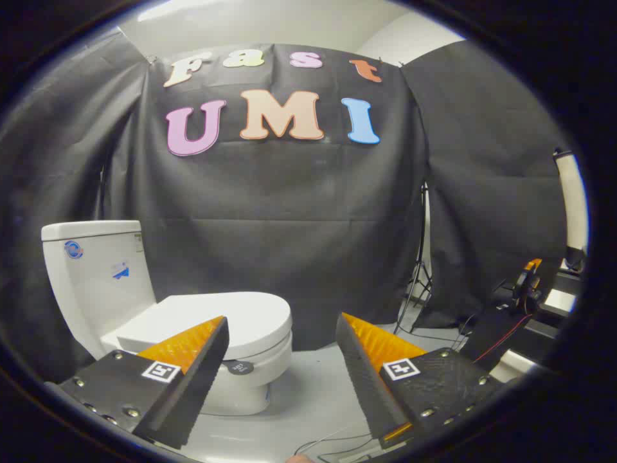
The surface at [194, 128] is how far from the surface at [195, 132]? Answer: About 1.1 in
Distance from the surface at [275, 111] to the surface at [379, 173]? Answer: About 22.8 in
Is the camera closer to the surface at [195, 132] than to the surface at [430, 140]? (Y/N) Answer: Y
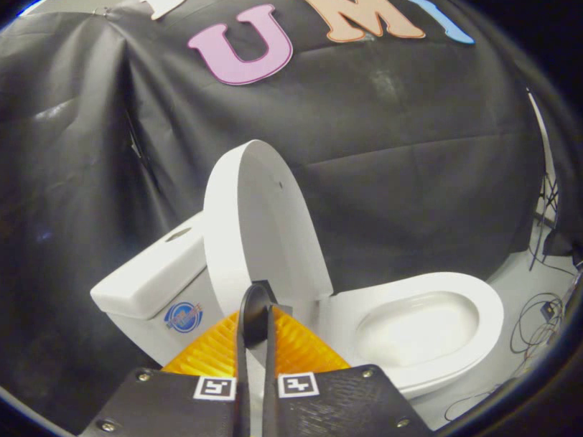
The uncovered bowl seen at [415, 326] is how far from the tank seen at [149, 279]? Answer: About 21.8 in
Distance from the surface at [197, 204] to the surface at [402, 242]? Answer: About 26.4 in
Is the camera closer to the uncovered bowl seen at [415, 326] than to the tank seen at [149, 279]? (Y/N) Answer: N
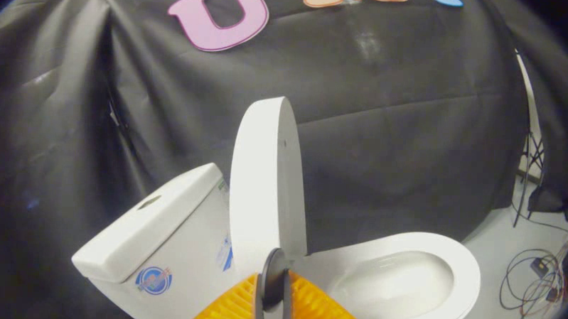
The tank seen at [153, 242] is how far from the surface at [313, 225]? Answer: About 25.5 in
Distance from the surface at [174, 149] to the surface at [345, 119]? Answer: About 21.3 in
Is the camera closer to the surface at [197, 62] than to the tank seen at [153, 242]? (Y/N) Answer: N
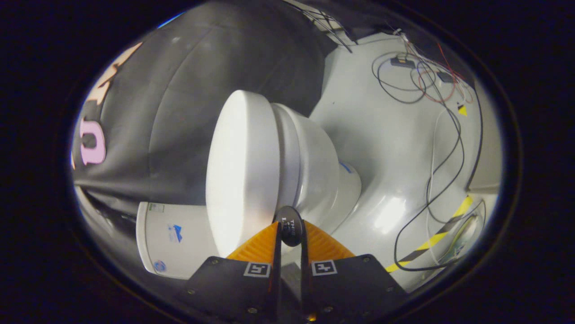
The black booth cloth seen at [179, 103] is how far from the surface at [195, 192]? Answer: About 22.5 in
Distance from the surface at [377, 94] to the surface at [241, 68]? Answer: About 22.3 in
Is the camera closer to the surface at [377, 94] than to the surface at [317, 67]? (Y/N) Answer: Y
